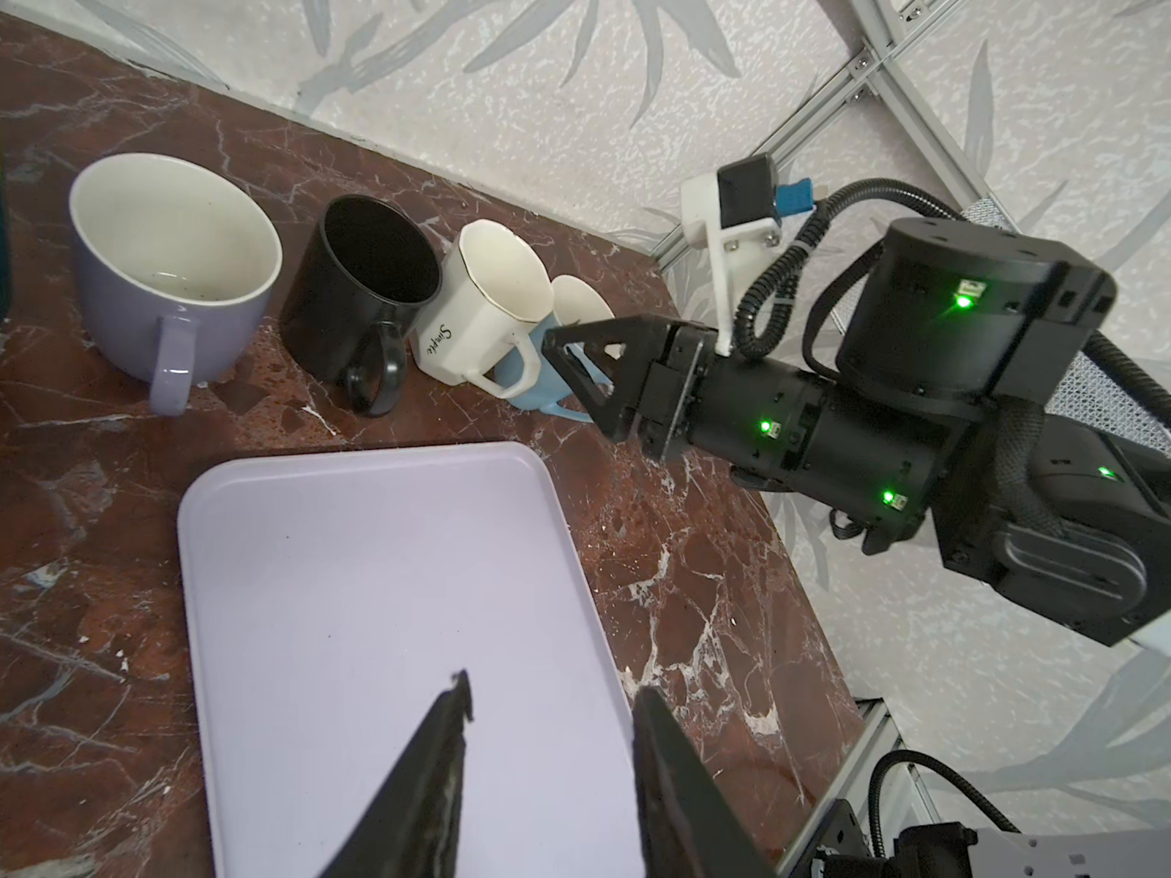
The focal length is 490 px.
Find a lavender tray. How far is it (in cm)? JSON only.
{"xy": [382, 608], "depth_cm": 31.3}
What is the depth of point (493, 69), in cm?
51.9
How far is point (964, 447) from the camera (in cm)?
21.3
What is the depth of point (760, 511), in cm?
69.6
